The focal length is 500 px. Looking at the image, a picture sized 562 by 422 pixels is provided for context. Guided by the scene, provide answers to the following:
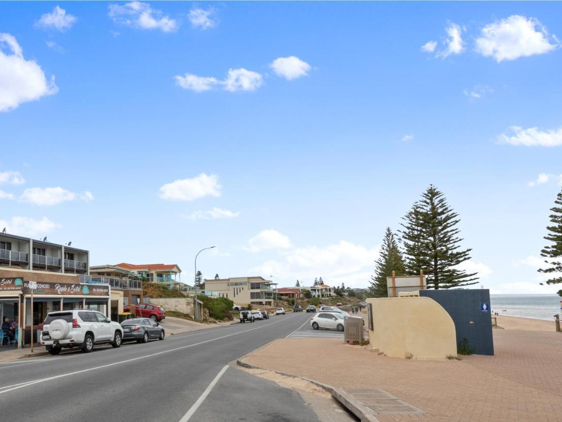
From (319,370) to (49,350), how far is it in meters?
12.8

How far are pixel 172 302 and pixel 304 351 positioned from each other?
41.7 metres

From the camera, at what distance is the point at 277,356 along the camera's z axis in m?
17.1

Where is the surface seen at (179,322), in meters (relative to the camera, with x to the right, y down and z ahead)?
(-10.29, 11.30, 50.43)

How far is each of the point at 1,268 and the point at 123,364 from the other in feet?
57.3

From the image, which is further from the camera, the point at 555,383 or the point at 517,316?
the point at 517,316

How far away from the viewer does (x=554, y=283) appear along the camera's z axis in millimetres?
37478

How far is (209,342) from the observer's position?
84.0 ft

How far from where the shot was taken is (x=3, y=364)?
673 inches

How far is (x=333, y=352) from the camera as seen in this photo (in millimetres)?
18286

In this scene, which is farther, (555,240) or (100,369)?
(555,240)

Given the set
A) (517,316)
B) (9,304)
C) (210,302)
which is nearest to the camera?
(9,304)

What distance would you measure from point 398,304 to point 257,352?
597 centimetres

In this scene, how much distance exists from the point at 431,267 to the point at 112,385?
45051 mm

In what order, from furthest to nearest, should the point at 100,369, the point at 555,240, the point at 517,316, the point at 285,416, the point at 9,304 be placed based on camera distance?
the point at 517,316 → the point at 555,240 → the point at 9,304 → the point at 100,369 → the point at 285,416

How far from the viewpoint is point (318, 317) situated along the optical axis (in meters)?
36.4

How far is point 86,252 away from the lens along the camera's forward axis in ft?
177

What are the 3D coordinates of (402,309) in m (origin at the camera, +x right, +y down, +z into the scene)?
(3.90, 3.17, 15.96)

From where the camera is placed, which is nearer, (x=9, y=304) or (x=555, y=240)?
(x=9, y=304)

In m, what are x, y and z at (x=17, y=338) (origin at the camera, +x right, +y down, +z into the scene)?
(-12.54, 6.04, 23.65)

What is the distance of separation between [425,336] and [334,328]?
2090cm

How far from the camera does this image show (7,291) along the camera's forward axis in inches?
939

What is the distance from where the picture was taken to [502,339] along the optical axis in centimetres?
2483
